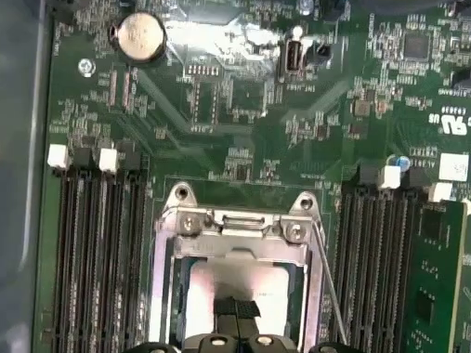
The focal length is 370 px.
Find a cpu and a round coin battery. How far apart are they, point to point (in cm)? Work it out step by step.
Cpu: at (269, 284), depth: about 16.1 cm
Round coin battery: at (138, 35), depth: about 15.9 cm
Difference in the image plane: about 12.3 cm
Depth difference = 16.1 - 15.9 = 0.2 cm
Total distance = sqrt(difference in the image plane^2 + depth difference^2) = sqrt(12.3^2 + 0.2^2) = 12.3 cm
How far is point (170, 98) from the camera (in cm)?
16.6
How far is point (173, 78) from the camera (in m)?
0.166
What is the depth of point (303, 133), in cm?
16.7
